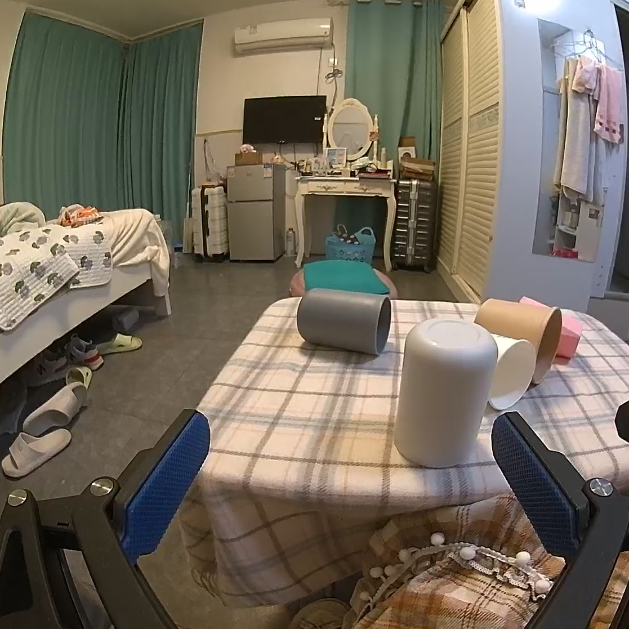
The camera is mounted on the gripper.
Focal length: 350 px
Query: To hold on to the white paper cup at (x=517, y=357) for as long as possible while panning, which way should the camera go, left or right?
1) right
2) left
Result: 1
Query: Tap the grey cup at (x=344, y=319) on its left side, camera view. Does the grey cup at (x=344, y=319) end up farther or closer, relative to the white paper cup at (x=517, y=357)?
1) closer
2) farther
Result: 1
